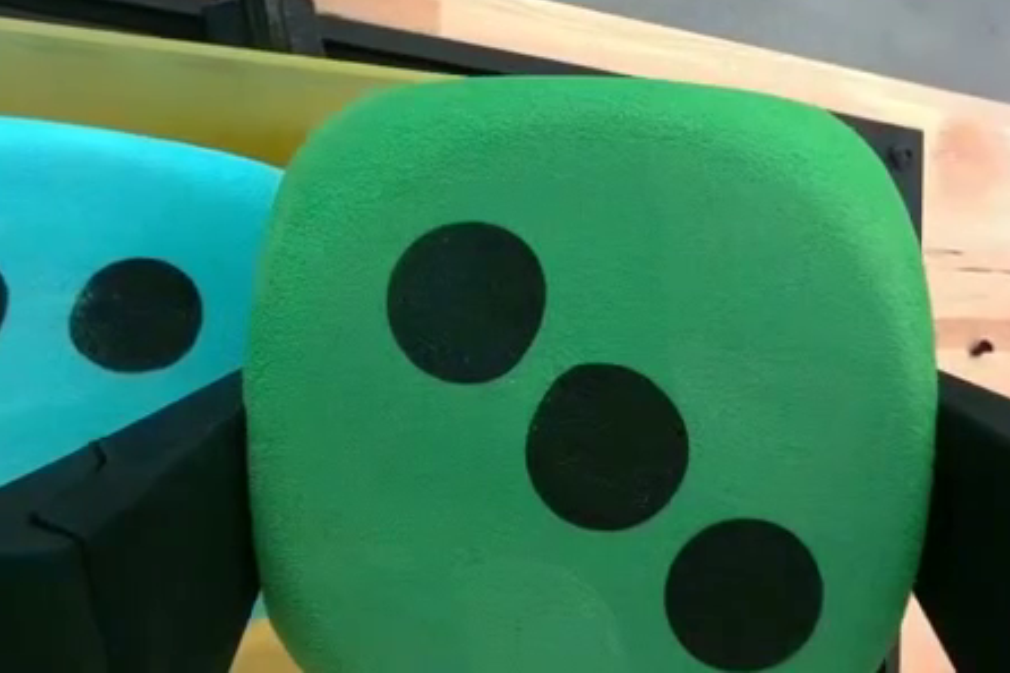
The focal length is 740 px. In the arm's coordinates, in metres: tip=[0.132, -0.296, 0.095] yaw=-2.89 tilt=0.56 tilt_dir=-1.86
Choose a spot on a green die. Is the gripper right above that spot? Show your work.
Green die: pixel (589, 368)
Going straight down, the gripper lands at: (591, 389)
Error right in the picture ≈ -0.013 m
Error up in the picture ≈ 0.003 m
Picture right, in the arm's axes = (cos(yaw), sin(yaw)) = (cos(-2.89), sin(-2.89)) = (-0.969, -0.249)
Picture up, in the arm's axes = (-sin(yaw), cos(yaw)) = (0.249, -0.969)
Move = error right * picture right + error up * picture up = -0.013 * (-0.969, -0.249) + 0.003 * (0.249, -0.969) = (0.013, 0.000) m
Target = tip + move = (0.132, -0.296) + (0.013, 0.000) = (0.145, -0.296) m
Length of the move = sqrt(0.013^2 + 0.000^2) = 0.013 m
Lined up (within 0.02 m)? 0.013 < 0.02, so yes
